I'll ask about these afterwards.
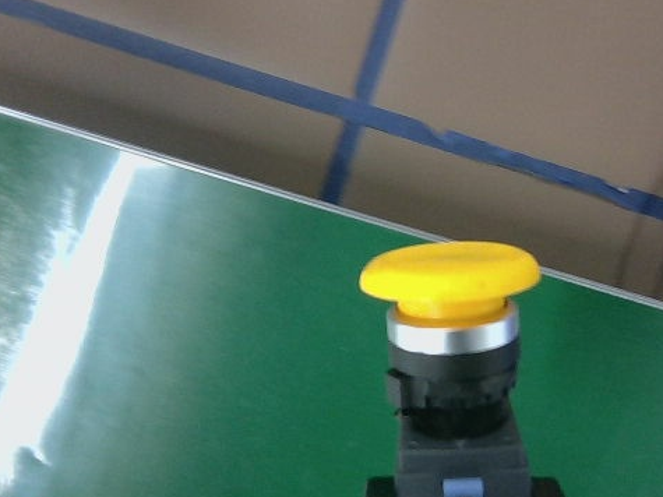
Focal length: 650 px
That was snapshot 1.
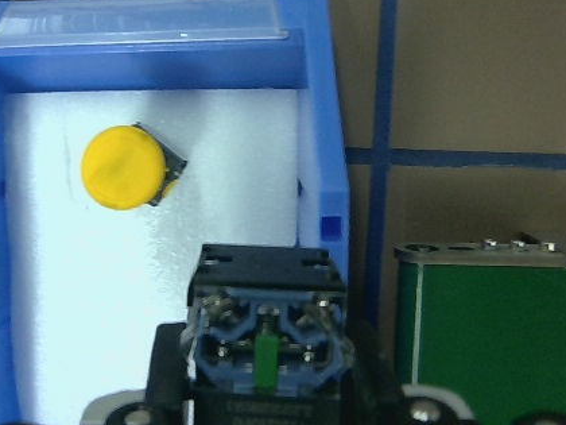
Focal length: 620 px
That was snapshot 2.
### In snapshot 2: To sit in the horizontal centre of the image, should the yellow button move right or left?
right

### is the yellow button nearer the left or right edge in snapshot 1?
right

